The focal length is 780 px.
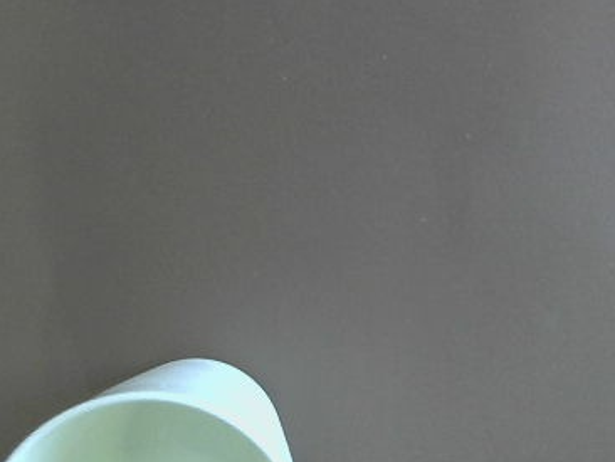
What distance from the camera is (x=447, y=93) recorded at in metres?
0.261

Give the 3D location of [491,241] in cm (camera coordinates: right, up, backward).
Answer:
(6.3, -0.3, -26.4)

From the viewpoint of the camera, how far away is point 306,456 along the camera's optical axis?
0.269 meters

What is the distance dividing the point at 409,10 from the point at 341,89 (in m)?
0.035

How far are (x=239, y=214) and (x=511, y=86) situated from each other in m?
0.103

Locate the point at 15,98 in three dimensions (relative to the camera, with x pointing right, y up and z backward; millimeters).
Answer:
(-96, 44, -262)

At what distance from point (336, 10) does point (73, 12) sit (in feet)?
0.288

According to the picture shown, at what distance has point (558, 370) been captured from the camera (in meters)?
0.267

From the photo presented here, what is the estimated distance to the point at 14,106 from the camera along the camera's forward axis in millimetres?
262

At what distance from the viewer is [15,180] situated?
10.36 inches

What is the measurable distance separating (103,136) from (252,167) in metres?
0.051

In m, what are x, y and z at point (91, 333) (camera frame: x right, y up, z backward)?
(-0.072, -0.034, -0.266)

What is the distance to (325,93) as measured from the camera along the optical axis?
26.1cm

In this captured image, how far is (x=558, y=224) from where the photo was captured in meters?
0.264

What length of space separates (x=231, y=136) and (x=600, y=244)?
0.132m

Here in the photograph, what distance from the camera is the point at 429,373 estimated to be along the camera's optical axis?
0.267 meters

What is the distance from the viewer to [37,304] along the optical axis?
0.872ft

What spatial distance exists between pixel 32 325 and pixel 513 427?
166mm
